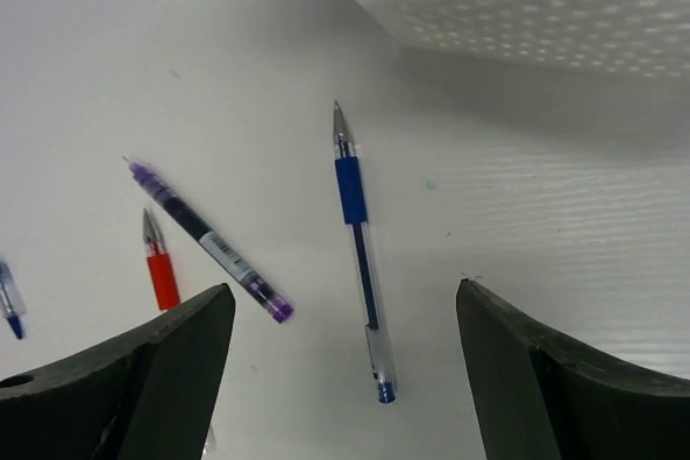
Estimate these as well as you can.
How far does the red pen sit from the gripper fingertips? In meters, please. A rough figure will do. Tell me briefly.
0.14 m away.
